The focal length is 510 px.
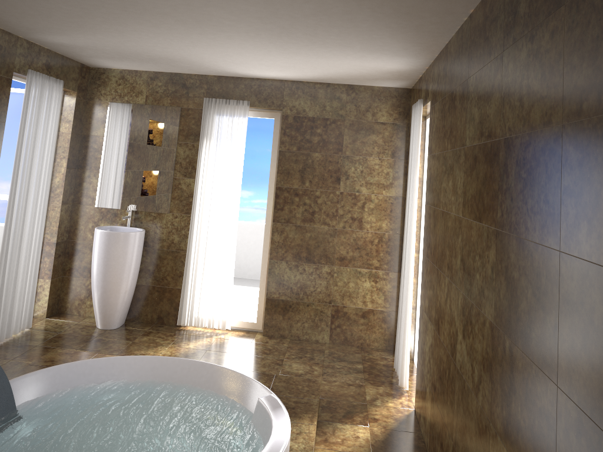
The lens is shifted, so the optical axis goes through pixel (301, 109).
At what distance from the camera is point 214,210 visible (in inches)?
198

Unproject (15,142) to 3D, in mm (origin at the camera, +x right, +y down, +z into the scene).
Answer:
(-2821, 327, 5022)

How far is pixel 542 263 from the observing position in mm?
1535

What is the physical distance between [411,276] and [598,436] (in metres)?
2.88

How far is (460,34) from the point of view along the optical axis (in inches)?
116

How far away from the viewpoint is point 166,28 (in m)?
3.55

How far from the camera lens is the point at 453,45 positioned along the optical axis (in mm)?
3112

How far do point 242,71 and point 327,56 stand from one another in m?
1.19

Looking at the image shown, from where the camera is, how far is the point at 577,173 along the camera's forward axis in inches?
53.0

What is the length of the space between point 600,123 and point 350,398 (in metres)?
3.20

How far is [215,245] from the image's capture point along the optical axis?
4.98 meters

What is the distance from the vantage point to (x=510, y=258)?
1.82 meters

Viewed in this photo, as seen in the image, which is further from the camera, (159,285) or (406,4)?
(159,285)

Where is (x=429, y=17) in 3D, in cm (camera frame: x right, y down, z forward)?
(71, -51, 284)

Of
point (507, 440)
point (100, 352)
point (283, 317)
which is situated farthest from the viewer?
point (283, 317)

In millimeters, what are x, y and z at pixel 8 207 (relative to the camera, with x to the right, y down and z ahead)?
(-2383, 801, 4140)

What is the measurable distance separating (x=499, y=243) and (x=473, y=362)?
627mm

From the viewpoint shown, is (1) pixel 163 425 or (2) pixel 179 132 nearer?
(1) pixel 163 425

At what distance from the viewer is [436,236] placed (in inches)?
128

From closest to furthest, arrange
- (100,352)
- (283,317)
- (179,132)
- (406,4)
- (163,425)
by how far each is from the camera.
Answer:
(406,4) < (163,425) < (100,352) < (283,317) < (179,132)

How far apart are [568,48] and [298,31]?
6.79 feet

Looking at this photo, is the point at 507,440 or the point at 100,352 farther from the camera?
the point at 100,352

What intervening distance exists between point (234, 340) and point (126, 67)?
2.87m
